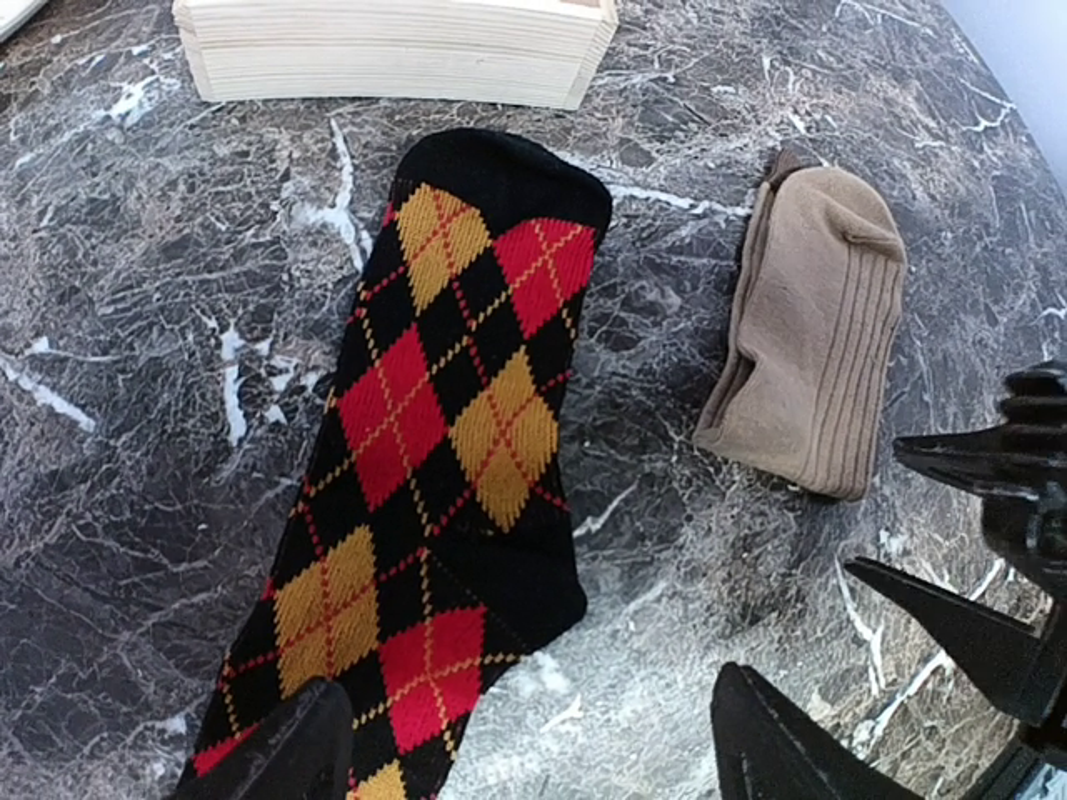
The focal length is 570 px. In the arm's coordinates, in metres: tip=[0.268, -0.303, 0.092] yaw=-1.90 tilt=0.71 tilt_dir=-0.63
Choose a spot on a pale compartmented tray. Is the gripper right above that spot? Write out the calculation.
Pale compartmented tray: at (490, 50)
Going straight down, the gripper lands at: (475, 645)
Offset right in the image ≈ 0.001 m
Offset up in the image ≈ 0.201 m
Image right, in the arm's axes = (cos(yaw), sin(yaw)) = (cos(-1.90), sin(-1.90)) = (-0.323, -0.946)
Image up, in the arm's axes = (-sin(yaw), cos(yaw)) = (0.946, -0.323)
Move = offset right · image right + offset up · image up = 0.001 · (-0.323, -0.946) + 0.201 · (0.946, -0.323) = (0.190, -0.066) m
New position = tip + move = (0.268, -0.303) + (0.190, -0.066) = (0.458, -0.369) m
Length of the move = √(0.190² + (-0.066)²) = 0.201 m
Lined up (within 0.02 m)? 0.201 ≥ 0.02, so no
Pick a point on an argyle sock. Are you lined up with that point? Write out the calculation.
Argyle sock: at (424, 574)
Going straight down, the gripper lands at: (475, 645)
Offset right in the image ≈ -0.014 m
Offset up in the image ≈ 0.020 m
Image right, in the arm's axes = (cos(yaw), sin(yaw)) = (cos(-1.90), sin(-1.90)) = (-0.323, -0.946)
Image up, in the arm's axes = (-sin(yaw), cos(yaw)) = (0.946, -0.323)
Move = offset right · image right + offset up · image up = -0.014 · (-0.323, -0.946) + 0.020 · (0.946, -0.323) = (0.023, 0.007) m
New position = tip + move = (0.268, -0.303) + (0.023, 0.007) = (0.291, -0.296) m
Length of the move = √(0.023² + 0.007²) = 0.024 m
Lined up (within 0.02 m)? 0.024 ≥ 0.02, so no
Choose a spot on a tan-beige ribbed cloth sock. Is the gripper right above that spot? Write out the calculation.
Tan-beige ribbed cloth sock: at (791, 412)
Going straight down, the gripper lands at: (475, 645)
Offset right in the image ≈ 0.114 m
Offset up in the image ≈ 0.072 m
Image right, in the arm's axes = (cos(yaw), sin(yaw)) = (cos(-1.90), sin(-1.90)) = (-0.323, -0.946)
Image up, in the arm's axes = (-sin(yaw), cos(yaw)) = (0.946, -0.323)
Move = offset right · image right + offset up · image up = 0.114 · (-0.323, -0.946) + 0.072 · (0.946, -0.323) = (0.031, -0.131) m
New position = tip + move = (0.268, -0.303) + (0.031, -0.131) = (0.299, -0.434) m
Length of the move = √(0.031² + (-0.131)²) = 0.135 m
Lined up (within 0.02 m)? 0.135 ≥ 0.02, so no
